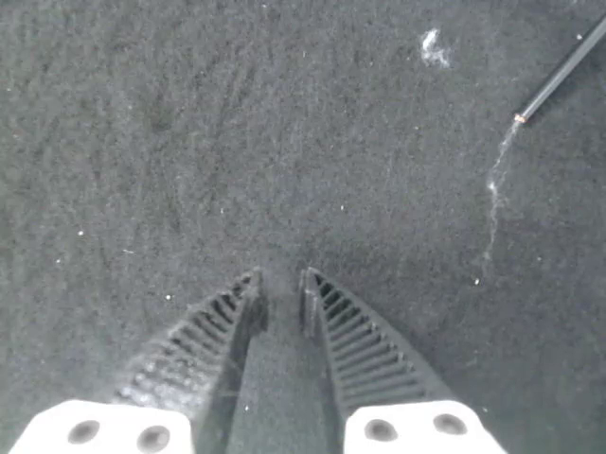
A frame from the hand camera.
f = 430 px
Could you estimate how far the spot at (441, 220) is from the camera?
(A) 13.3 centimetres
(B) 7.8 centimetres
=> A
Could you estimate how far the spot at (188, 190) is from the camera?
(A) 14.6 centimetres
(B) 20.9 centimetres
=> A
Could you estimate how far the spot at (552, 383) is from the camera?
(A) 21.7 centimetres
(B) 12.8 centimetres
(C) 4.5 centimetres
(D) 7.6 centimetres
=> B
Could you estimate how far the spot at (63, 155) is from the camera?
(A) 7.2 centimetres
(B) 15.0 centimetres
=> B
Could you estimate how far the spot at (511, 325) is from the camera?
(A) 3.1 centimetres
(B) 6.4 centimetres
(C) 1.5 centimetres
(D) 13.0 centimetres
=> D
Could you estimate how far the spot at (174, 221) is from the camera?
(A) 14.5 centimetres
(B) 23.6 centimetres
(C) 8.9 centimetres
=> A
